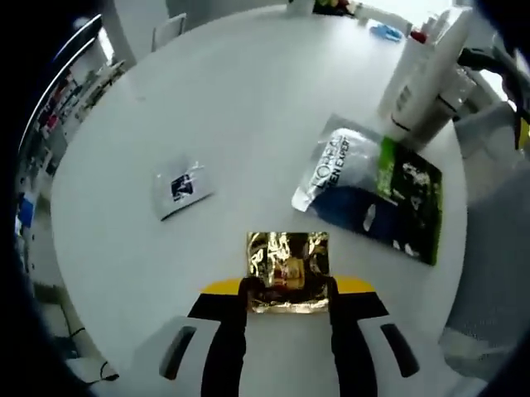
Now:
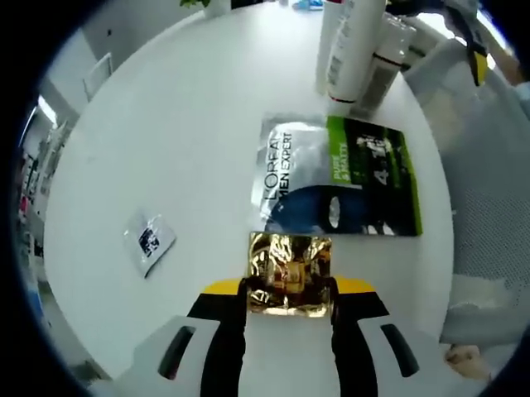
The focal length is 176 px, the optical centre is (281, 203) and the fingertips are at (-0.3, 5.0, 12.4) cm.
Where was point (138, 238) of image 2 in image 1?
[171, 181]
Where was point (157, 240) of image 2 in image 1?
[192, 188]
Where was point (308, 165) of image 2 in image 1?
[358, 170]
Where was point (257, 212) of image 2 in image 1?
[302, 194]
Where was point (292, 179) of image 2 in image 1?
[342, 176]
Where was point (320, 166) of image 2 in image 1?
[368, 174]
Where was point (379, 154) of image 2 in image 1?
[418, 183]
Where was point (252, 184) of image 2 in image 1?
[303, 169]
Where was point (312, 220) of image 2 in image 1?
[349, 217]
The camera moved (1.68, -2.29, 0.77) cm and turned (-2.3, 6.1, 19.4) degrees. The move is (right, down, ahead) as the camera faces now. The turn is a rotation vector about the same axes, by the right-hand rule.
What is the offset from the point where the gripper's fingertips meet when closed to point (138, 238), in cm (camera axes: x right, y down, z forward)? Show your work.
Same point in image 1: (171, 181)
Lens distortion: too large to triangulate
Estimated depth ≈ 13.1 cm
Right of the camera ≈ -14.5 cm
Down from the camera ≈ 3.5 cm
From the fingertips = (right, down, depth) - fingertips = (-14.5, 3.5, 13.1) - (-0.3, 5.0, 12.4) = (-14.2, -1.5, 0.7) cm
Between the fingers? no
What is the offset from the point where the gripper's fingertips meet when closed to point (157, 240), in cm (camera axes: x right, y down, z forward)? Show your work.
Same point in image 1: (192, 188)
Lens distortion: too large to triangulate
Estimated depth ≈ 13.0 cm
Right of the camera ≈ -11.5 cm
Down from the camera ≈ 3.4 cm
From the fingertips = (right, down, depth) - fingertips = (-11.5, 3.4, 13.0) - (-0.3, 5.0, 12.4) = (-11.2, -1.6, 0.6) cm
Between the fingers? no
